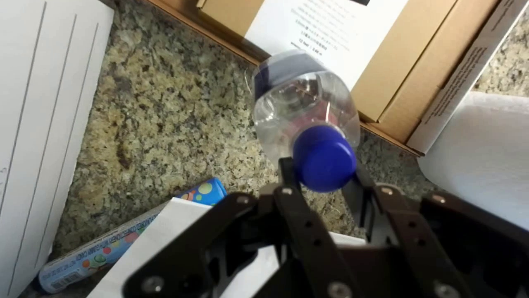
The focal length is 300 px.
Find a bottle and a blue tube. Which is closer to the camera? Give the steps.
Bottle: at (299, 97), depth ~ 18.7 cm
Blue tube: at (103, 257), depth ~ 33.4 cm
Compare the depths: 18.7 < 33.4
Closer to the camera: bottle
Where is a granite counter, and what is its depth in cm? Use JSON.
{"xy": [137, 124], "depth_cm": 33.8}
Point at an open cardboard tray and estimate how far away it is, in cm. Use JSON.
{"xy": [424, 91], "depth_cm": 36.9}
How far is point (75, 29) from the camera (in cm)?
24.6
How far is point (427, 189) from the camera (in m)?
0.415
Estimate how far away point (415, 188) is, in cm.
41.3
